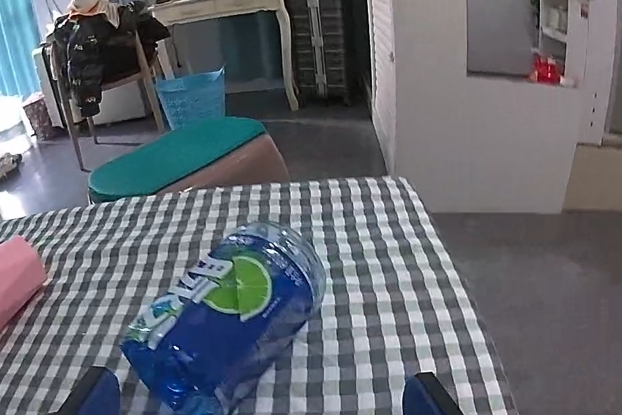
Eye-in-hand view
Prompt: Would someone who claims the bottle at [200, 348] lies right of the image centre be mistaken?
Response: yes

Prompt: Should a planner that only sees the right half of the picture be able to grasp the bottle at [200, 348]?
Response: no

